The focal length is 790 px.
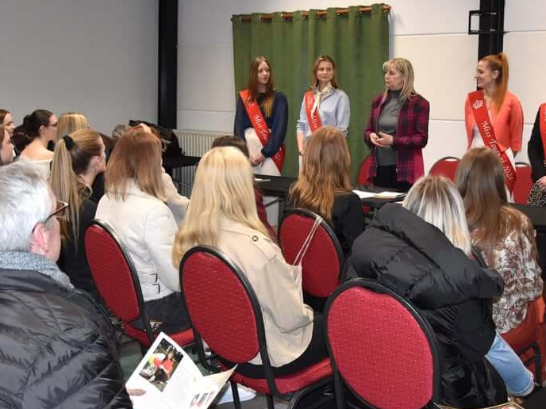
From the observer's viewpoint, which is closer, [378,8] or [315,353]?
[315,353]

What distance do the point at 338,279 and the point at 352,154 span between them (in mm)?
3829

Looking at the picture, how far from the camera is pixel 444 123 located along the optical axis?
258 inches

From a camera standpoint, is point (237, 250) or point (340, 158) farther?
point (340, 158)

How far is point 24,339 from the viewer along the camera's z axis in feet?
4.47

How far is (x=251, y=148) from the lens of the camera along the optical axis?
21.5 feet

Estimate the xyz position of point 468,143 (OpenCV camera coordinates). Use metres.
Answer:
(1.36, -0.43, 5.56)

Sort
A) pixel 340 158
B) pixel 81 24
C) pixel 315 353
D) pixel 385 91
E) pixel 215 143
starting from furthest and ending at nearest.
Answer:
pixel 81 24, pixel 385 91, pixel 215 143, pixel 340 158, pixel 315 353

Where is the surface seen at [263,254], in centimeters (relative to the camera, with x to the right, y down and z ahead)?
(-3, 16, 252)

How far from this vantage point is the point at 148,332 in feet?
9.70

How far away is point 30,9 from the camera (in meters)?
7.70

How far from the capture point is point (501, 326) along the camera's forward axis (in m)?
2.82

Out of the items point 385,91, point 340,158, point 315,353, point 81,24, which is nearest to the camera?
point 315,353

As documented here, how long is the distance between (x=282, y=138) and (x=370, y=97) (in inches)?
41.0

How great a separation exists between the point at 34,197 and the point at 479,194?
1793 mm

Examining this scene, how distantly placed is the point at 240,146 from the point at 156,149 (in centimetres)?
125

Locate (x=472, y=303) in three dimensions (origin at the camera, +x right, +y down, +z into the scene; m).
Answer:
(0.53, 0.26, 2.12)

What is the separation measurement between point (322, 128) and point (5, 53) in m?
4.93

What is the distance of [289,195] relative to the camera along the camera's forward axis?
3.75 m

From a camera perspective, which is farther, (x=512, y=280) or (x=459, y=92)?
(x=459, y=92)

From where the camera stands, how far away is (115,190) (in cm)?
315

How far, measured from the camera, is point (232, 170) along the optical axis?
2.65 metres

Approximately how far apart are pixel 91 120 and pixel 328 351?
260 inches
